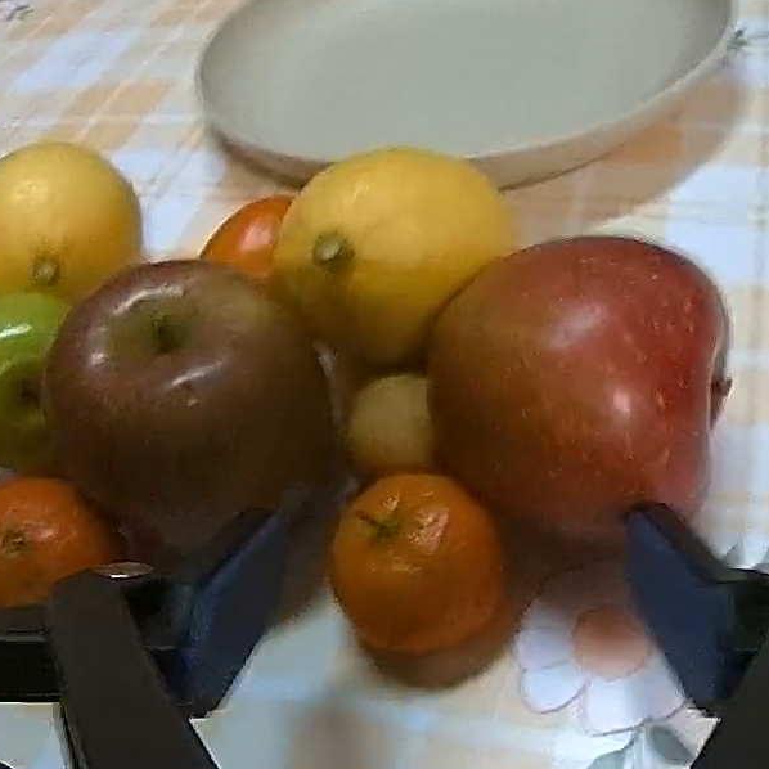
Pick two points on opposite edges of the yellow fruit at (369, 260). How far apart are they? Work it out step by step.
True size ≈ 5.0 cm
Endpoints: (310, 325), (461, 161)
Apparent size = √((461 - 310)² + (325 - 161)²) = 223 px
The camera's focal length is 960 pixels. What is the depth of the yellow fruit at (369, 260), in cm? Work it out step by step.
Depth = focal length × true size / apparent size = 960 × 5.0 / 223 = 21.5 cm
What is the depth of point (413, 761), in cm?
16.8
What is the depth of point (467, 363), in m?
0.17
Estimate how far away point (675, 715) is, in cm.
16.7
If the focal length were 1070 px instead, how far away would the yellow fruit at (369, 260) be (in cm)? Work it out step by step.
Depth = focal length × true size / apparent size = 1070 × 5.0 / 223 = 24.0 cm
